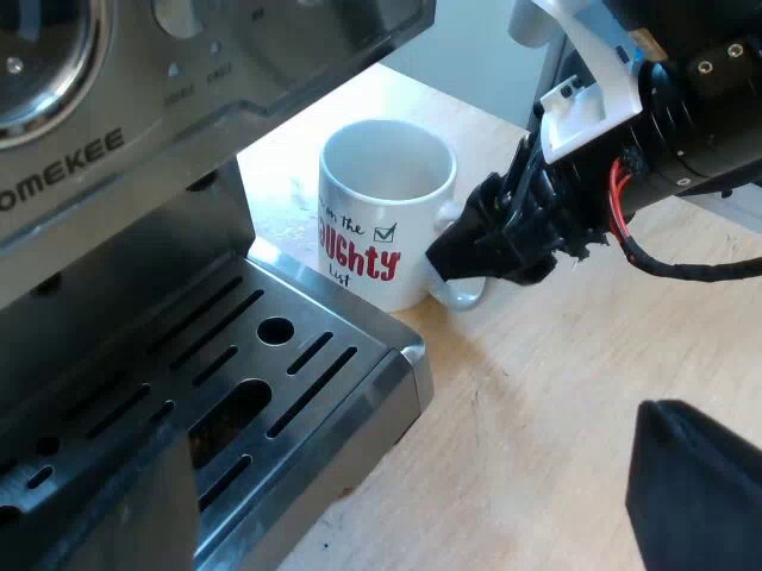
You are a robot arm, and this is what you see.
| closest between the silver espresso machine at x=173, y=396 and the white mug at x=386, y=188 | the silver espresso machine |
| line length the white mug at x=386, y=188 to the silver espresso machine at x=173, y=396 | 20.8 centimeters |
